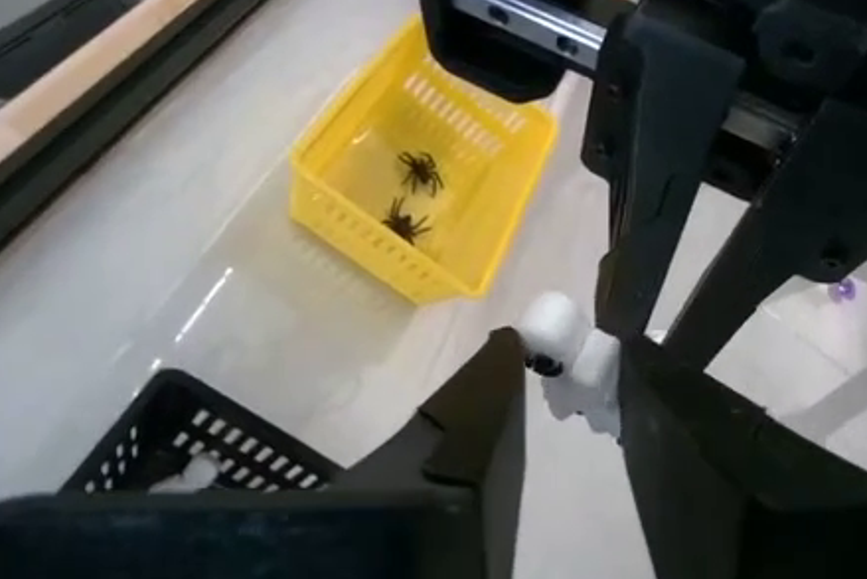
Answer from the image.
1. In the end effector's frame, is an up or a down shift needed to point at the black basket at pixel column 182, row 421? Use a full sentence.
In the gripper's own frame, the vertical direction toward the black basket at pixel column 182, row 421 is down.
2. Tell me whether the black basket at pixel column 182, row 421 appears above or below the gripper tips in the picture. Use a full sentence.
The black basket at pixel column 182, row 421 appears below the gripper tips in the picture.
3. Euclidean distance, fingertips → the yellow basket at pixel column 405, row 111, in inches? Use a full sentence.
The yellow basket at pixel column 405, row 111 lies roughly 12.9 in from the fingertips.
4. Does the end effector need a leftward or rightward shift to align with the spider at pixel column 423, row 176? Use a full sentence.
Relative to my fingers, the spider at pixel column 423, row 176 is on my left.
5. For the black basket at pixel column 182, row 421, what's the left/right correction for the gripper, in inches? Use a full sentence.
Centering the tool tip on the black basket at pixel column 182, row 421 calls for a sideways translation of 5.4 in left.
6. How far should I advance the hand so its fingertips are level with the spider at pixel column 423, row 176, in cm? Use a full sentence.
The forward distance from the fingertips along the approach axis to the spider at pixel column 423, row 176 is 29.1 cm.
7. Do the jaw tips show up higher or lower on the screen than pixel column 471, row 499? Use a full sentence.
The jaw tips are higher in the image.
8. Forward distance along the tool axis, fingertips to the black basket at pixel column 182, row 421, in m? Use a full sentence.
Ignoring sideways offset, the black basket at pixel column 182, row 421 is ahead of the fingertips along the gripper's axis by 0.106 m.
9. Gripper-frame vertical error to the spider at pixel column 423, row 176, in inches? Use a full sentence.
The gripper's vertical error to the spider at pixel column 423, row 176, expressed in its own frame, is 1.5 in down.
